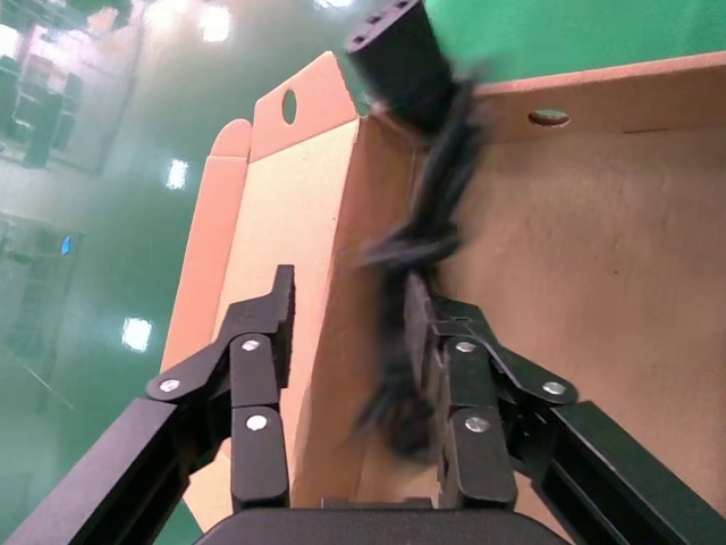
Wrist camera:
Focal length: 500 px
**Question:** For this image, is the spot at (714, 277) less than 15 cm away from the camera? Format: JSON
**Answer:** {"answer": false}

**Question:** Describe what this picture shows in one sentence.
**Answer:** A black two-fingered gripper has a bundled black cable at its right finger, above an open brown cardboard box on a shiny green floor.

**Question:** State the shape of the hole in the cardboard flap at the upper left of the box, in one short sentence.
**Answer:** The hole is oval.

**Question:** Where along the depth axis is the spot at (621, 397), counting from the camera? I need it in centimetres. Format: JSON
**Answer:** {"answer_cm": 21.5}

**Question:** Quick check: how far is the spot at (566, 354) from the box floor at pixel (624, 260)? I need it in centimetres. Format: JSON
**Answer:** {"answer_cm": 4.8}

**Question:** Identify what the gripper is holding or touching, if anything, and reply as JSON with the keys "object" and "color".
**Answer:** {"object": "bundled cable", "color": "black"}

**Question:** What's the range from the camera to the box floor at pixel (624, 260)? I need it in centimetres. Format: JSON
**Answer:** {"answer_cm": 22.4}

